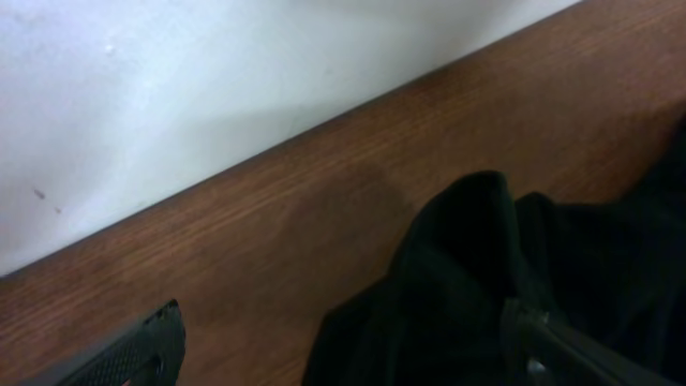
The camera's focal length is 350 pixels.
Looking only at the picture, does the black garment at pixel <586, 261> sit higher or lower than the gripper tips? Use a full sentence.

The black garment at pixel <586, 261> is higher in the picture.

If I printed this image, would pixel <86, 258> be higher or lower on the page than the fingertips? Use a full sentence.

Pixel <86, 258> is higher in the image.

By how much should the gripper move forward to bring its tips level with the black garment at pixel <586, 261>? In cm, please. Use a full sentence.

To be level with the black garment at pixel <586, 261>, the gripper must still advance 4.7 centimeters.

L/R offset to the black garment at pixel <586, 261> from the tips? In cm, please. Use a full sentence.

The arm's lateral step to align the jaws with the black garment at pixel <586, 261> is 10.3 centimeters right.

